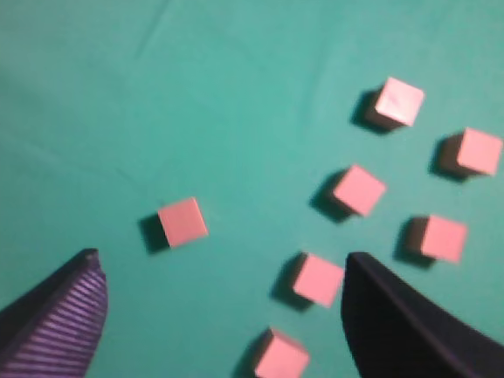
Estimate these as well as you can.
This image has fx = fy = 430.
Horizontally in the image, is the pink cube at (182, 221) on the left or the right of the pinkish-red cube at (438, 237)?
left
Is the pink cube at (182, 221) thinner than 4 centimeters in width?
yes
